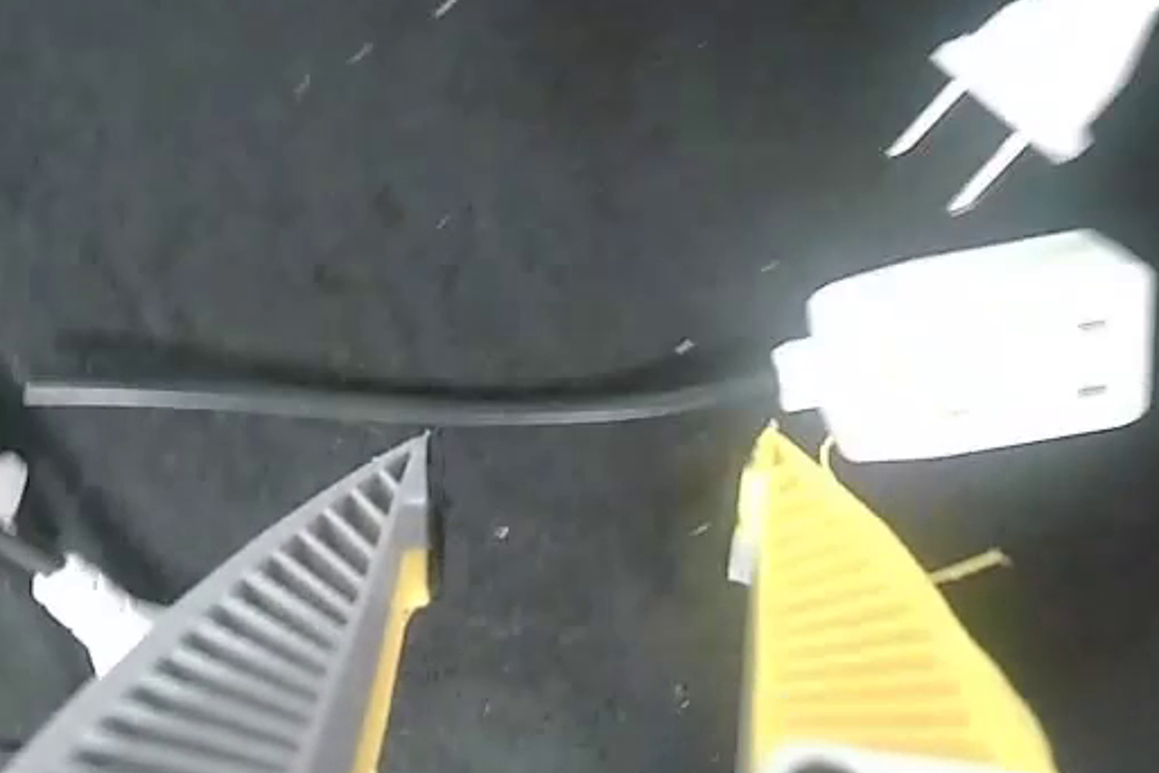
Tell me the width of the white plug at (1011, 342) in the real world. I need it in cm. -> About 3.3 centimetres.
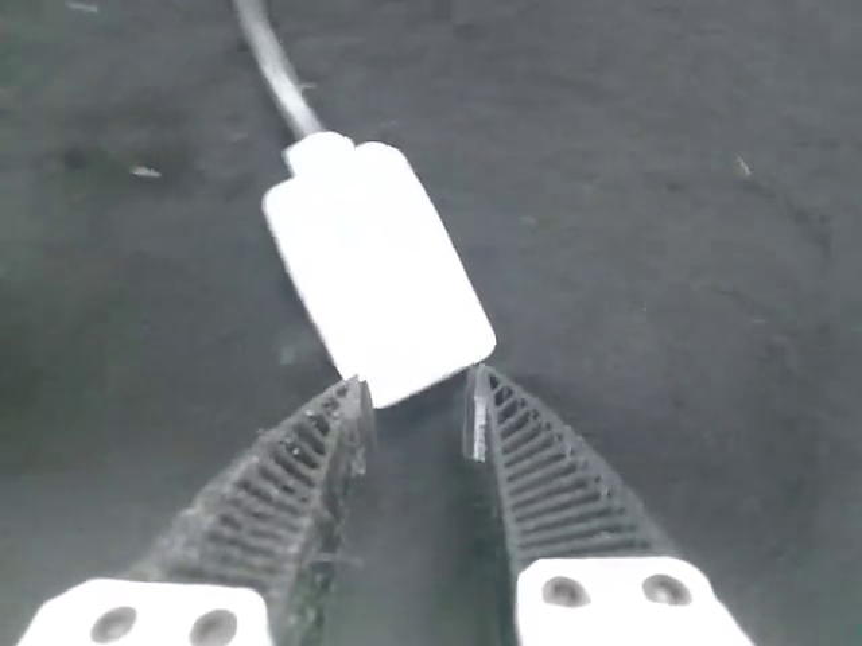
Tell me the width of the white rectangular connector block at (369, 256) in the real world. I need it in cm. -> About 3.6 centimetres.
